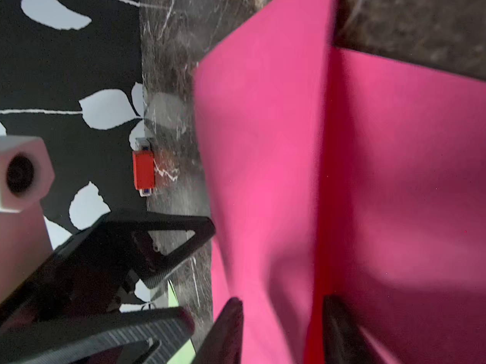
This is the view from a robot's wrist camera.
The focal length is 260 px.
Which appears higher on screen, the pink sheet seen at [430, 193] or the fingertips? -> The pink sheet seen at [430, 193] is higher in the shot.
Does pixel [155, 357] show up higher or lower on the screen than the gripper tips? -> Pixel [155, 357] is lower in the camera image.
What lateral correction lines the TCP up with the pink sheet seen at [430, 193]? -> Roughly 0.036 meters to the right for the pink sheet seen at [430, 193].
